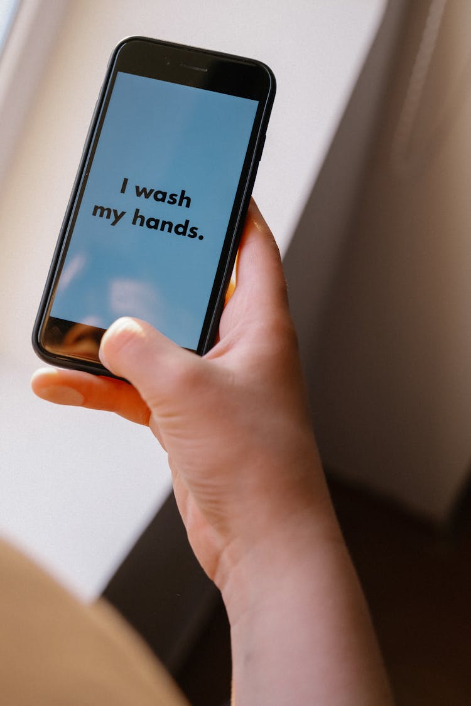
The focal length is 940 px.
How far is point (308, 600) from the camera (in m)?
0.33
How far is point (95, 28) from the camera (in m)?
0.49
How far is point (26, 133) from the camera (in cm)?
48.5
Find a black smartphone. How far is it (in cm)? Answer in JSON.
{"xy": [157, 201], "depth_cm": 39.2}
